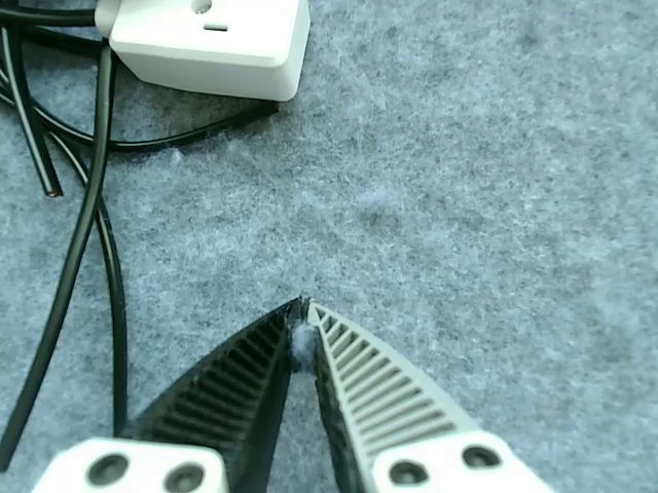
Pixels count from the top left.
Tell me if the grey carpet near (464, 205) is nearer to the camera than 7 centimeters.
No.

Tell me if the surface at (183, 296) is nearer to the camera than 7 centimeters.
No.

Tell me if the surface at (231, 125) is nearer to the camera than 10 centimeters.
No.

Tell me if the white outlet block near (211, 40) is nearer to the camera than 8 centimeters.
No.

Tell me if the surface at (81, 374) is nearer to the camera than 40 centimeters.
Yes.

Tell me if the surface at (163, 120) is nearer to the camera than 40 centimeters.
Yes.

